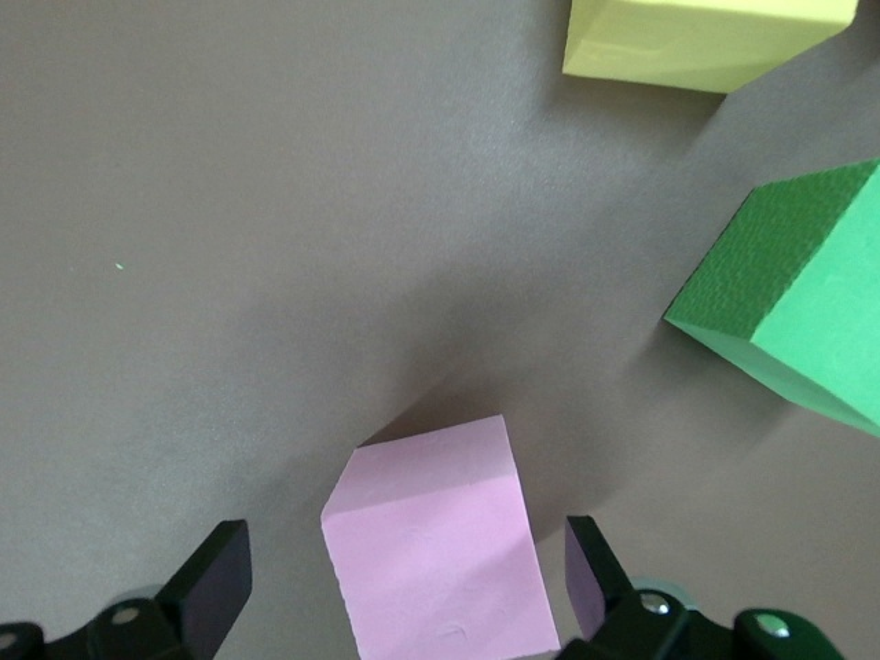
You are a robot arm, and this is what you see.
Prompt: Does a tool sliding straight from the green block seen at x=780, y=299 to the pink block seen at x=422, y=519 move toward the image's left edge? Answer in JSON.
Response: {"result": "yes"}

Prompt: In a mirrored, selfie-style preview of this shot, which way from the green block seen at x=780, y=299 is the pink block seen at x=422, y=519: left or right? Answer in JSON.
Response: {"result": "right"}

